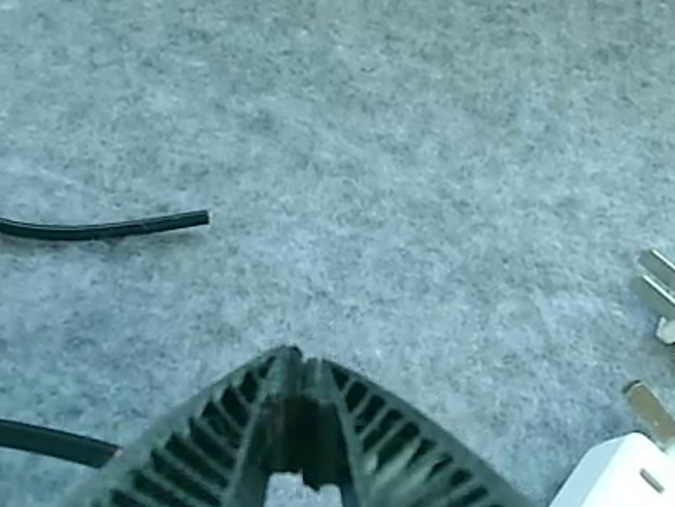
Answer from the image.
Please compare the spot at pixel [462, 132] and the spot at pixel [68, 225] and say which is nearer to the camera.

The spot at pixel [68, 225]

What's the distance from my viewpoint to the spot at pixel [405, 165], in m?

0.234 m

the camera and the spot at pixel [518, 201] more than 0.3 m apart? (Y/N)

N

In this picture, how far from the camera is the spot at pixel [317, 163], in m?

0.227 m

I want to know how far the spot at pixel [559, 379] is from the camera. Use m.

0.209 m

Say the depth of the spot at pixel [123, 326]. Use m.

0.191 m

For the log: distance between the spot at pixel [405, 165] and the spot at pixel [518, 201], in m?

0.037 m

